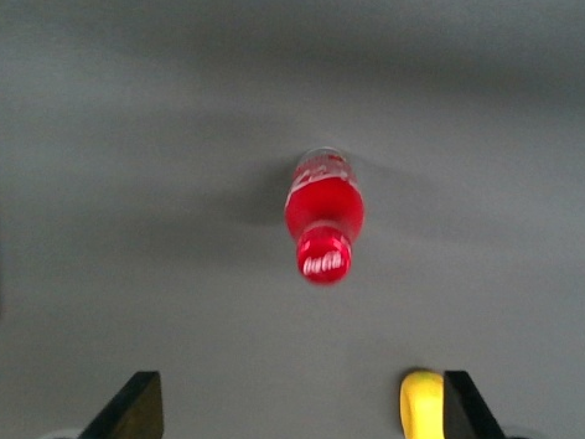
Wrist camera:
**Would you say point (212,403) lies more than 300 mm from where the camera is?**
yes

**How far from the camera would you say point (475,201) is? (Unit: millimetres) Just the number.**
408

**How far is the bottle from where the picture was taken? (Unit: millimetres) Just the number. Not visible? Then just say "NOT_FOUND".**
259

